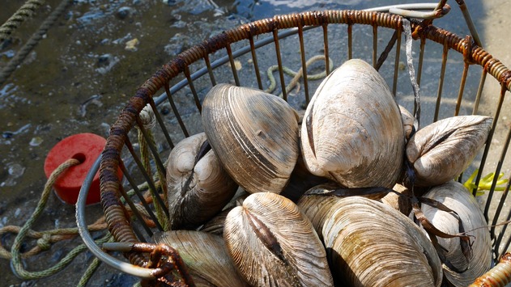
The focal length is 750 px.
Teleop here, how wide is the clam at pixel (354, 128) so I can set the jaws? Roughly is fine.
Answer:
3 inches
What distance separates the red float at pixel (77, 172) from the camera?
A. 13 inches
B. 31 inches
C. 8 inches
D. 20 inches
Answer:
B
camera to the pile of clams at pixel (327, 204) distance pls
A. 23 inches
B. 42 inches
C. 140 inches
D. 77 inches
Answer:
A
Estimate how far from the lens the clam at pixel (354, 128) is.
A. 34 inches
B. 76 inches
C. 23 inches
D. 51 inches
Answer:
C
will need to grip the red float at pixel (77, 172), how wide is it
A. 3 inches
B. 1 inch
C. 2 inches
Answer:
A
